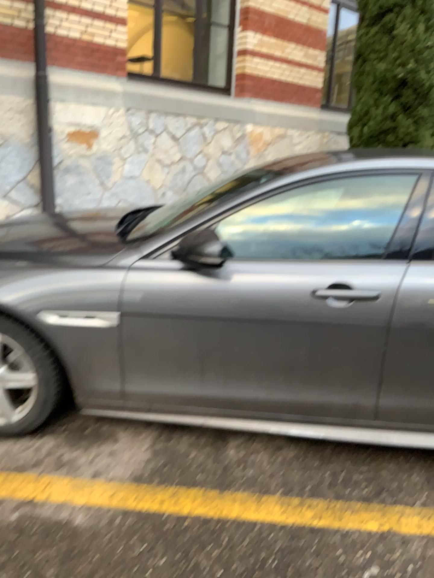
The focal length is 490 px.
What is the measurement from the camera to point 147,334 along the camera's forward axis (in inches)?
80.9

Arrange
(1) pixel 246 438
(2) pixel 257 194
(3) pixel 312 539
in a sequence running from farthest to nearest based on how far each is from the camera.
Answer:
(1) pixel 246 438 → (2) pixel 257 194 → (3) pixel 312 539

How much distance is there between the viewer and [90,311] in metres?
2.07

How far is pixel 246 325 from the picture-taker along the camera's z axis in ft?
6.53

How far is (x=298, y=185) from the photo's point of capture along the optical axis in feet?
6.84

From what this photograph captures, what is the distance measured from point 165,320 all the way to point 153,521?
776 millimetres

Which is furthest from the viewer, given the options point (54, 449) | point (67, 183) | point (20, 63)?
point (67, 183)

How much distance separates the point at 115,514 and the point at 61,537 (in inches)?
8.3

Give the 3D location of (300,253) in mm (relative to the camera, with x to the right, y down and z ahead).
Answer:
(349, -123, 2000)

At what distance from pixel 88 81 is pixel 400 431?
4323mm

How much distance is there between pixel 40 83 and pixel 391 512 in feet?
14.2

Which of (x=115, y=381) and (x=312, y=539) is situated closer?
(x=312, y=539)

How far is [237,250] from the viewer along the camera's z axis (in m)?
2.01

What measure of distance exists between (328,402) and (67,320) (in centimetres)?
117

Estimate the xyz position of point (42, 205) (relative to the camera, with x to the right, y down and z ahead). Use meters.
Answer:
(-1.67, -0.75, 4.68)

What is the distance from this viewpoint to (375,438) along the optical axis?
6.88 ft

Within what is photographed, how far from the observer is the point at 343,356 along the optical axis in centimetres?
199

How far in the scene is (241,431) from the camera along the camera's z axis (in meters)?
2.37

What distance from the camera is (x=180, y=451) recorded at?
2.27 m

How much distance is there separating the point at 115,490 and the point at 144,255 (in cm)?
99

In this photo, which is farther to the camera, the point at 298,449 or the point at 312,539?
the point at 298,449

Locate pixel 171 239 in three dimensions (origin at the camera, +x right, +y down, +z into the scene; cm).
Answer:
(-18, -18, 199)

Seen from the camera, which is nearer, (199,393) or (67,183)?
(199,393)
